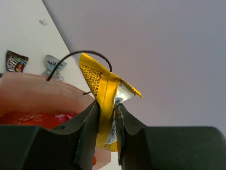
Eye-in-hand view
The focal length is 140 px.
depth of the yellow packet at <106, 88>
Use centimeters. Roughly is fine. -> Roughly 12 centimeters.
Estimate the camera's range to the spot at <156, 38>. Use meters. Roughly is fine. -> Roughly 0.39 meters.
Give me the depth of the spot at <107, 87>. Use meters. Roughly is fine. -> Roughly 0.12 meters.
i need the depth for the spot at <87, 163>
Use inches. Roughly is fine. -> Roughly 4 inches.
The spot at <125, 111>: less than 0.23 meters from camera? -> Yes.
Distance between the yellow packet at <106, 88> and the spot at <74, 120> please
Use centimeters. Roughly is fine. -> Roughly 4 centimeters.
